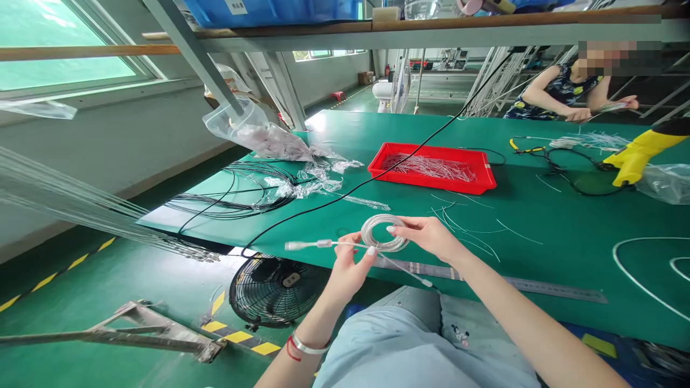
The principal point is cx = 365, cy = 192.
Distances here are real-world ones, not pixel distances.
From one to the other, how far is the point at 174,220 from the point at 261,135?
40.1 cm

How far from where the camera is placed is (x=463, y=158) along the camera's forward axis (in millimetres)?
655

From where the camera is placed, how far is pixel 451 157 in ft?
2.199

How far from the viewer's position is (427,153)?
69.7cm

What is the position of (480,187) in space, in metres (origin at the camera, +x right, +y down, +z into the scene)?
(0.329, -0.020, 0.495)

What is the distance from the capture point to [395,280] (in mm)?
336

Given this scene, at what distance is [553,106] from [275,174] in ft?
4.333

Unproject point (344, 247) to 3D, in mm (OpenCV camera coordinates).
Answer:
(-35, 121, 288)

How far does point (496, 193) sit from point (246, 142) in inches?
32.48

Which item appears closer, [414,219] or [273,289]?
[414,219]

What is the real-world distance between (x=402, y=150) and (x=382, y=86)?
88.0 cm

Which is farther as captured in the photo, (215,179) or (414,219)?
(215,179)

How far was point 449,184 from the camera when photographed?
1.671 feet

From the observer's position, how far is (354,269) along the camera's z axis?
246 mm

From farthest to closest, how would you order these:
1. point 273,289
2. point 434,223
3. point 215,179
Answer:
point 273,289, point 215,179, point 434,223

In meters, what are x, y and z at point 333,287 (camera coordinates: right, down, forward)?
(-0.045, 0.177, 0.243)

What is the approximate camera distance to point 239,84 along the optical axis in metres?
0.623

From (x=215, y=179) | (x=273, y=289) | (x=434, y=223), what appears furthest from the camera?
(x=273, y=289)

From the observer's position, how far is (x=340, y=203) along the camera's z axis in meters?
0.492

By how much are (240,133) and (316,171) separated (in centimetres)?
28.2

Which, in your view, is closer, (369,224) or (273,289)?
(369,224)

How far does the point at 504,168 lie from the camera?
0.648 m

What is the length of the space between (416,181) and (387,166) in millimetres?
158
